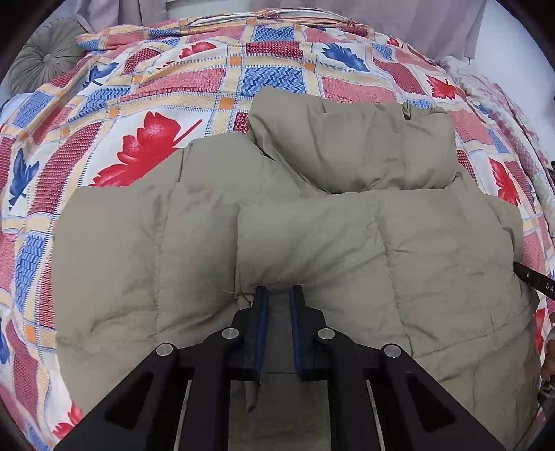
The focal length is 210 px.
Camera-to-spot at 406,93 range, in cm? Roughly is fine.

29

How far away does the large olive-green puffer jacket near 312,222 sit from the point where this was shot, in cm? Roughly is fine.

12

Which is further off, the patchwork cover near 145,103 or the spot at 281,141?

patchwork cover near 145,103

The spot at 393,396 and the spot at 125,120: which is further from the camera?

spot at 125,120

Given the spot at 273,93 and the spot at 248,321, return the one farther from the camera.

spot at 273,93

